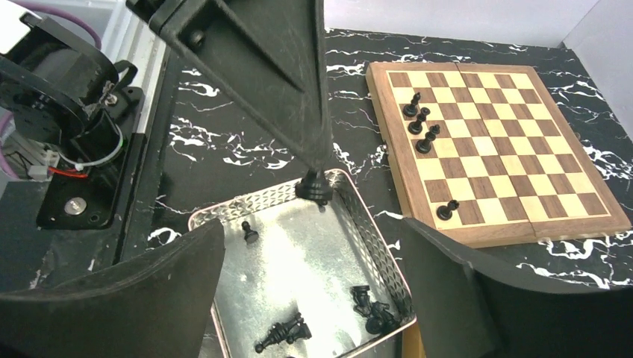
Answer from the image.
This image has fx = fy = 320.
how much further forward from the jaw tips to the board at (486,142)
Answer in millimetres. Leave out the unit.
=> 236
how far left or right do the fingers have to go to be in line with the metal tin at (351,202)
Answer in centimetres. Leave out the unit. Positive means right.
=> 4.2
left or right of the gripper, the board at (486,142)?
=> right
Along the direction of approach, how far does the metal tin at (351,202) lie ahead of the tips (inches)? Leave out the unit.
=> 5.4
